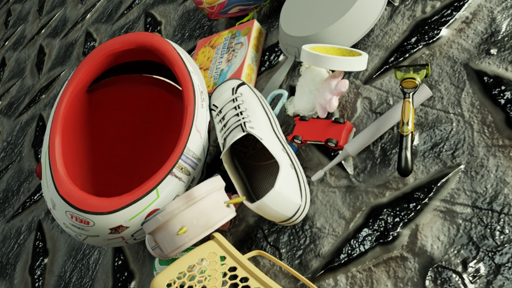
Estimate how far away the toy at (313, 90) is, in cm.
74.3
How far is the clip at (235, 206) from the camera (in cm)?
75.0
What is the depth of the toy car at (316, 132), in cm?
71.1
